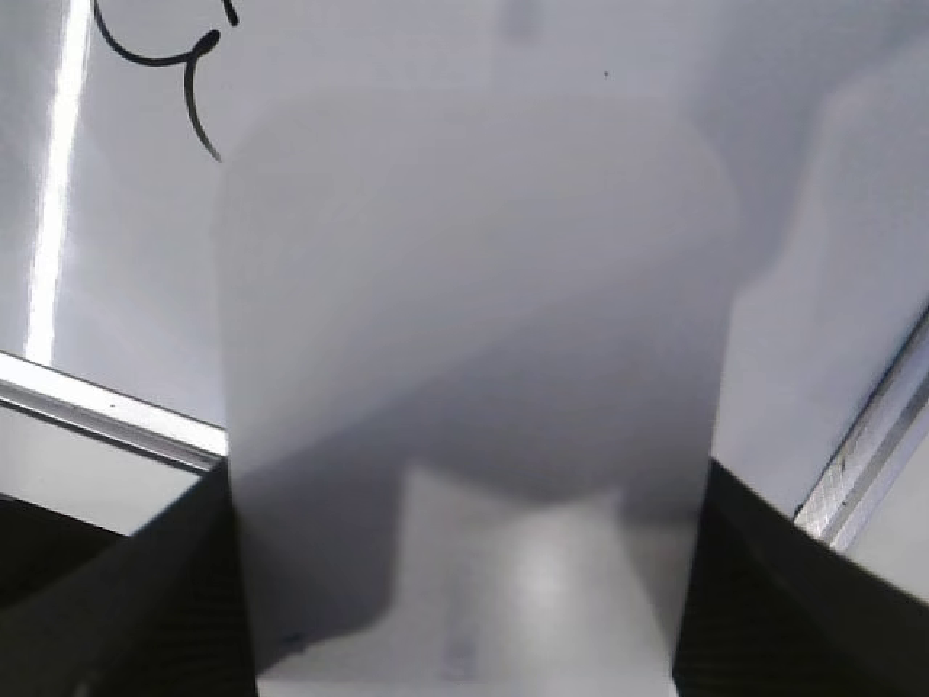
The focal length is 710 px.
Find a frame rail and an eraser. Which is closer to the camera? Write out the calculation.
Frame rail: at (102, 407), depth ≈ 24.1 cm
Eraser: at (473, 363), depth ≈ 8.9 cm
Depths: 8.9 < 24.1
Answer: eraser
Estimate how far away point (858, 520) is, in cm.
23.0
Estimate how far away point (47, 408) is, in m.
0.237
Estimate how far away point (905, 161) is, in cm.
18.4
